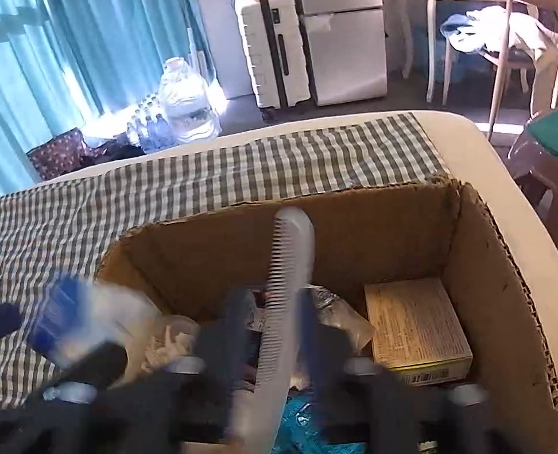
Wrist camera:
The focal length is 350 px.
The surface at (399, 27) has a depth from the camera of 175.7 centimetres.
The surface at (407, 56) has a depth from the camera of 184.7 centimetres.
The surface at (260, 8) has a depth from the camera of 137.7 centimetres.
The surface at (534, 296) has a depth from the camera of 29.4 centimetres.
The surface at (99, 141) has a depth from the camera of 181.4 centimetres.
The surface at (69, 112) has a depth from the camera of 186.7 centimetres.
